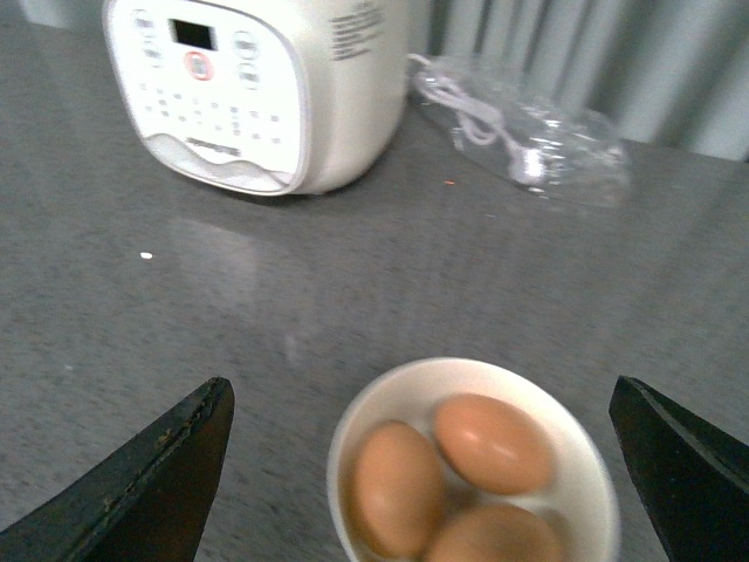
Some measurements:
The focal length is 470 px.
Query: To push the white bowl at (578, 504) off the farther of the photo's left and right edges, which side of it do I poke, right or left?
Options: left | right
Result: right
Query: If someone wants to set a spoon beside the egg at (493, 444) on the same side as the gripper, which side, left or right, in the camera's view should they use?
Options: right | left
Result: left
